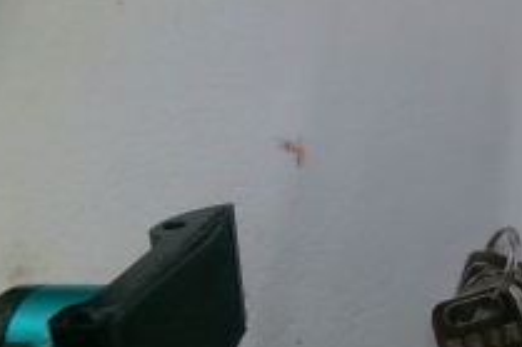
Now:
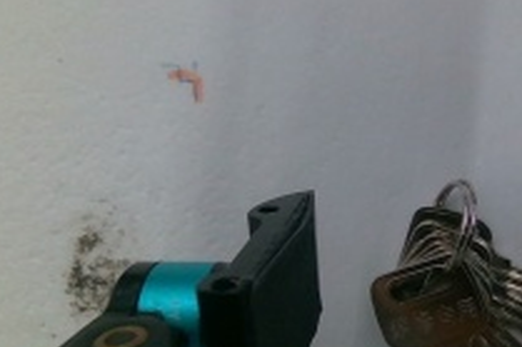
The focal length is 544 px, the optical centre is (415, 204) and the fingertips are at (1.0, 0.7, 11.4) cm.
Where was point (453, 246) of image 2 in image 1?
[499, 279]
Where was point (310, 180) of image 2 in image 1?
[385, 229]
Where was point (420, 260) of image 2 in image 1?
[473, 291]
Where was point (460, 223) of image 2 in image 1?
[506, 262]
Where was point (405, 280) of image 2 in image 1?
[461, 307]
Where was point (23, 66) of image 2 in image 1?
[170, 138]
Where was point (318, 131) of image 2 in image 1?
[393, 190]
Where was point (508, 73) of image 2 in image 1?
out of view
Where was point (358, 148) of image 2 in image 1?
[425, 204]
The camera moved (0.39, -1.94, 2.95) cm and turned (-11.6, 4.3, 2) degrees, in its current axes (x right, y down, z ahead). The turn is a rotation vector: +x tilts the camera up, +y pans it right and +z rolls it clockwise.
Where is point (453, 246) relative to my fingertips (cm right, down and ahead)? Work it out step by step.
Same point in image 1: (499, 279)
Lens distortion: small
Without the rotation = (499, 279) rotated by (11.6, -4.3, -2) degrees = (458, 166)
Parallax in y = 166 − 246 = -80 px
Pixels from centre = 166 − 204 = -38 px
Depth = (focal length × move down − pixels from centre × move ahead) / parallax = (544 × (-1.94) − (-38) × 2.95) / (-80) = (-1055.36 − (-112.1)) / (-80) = -943.26 / (-80) = 11.8 cm
Right of the camera = (x − centre x) × depth / focal length = (453 − 415) × 11.8 / 544 = 0.8 cm
Down from the camera = (y − centre y) × depth / focal length = (246 − 204) × 11.8 / 544 = 0.9 cm
From the fingertips = (right, down, depth) − fingertips = (0.8, 0.9, 11.8) − (1.0, 0.7, 11.4) = (-0.2, 0.2, 0.4) cm
Between the fingers? yes
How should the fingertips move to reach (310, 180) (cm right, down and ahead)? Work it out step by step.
Same point in image 1: (385, 229)
Lens distortion: small
Without the rotation = (385, 229) rotated by (11.6, -4.3, -2) degrees = (342, 120)
Parallax in y = 120 − 180 = -60 px
Pixels from centre = 120 − 204 = -84 px
Depth = (focal length × move down − pixels from centre × move ahead) / parallax = (544 × (-1.94) − (-84) × 2.95) / (-60) = (-1055.36 − (-247.8)) / (-60) = -807.56 / (-60) = 13.5 cm
Right of the camera = (x − centre x) × depth / focal length = (310 − 415) × 13.5 / 544 = -2.6 cm
Down from the camera = (y − centre y) × depth / focal length = (180 − 204) × 13.5 / 544 = -0.6 cm
From the fingertips = (right, down, depth) − fingertips = (-2.6, -0.6, 13.5) − (1.0, 0.7, 11.4) = (-3.6, -1.3, 2.1) cm
Between the fingers? no
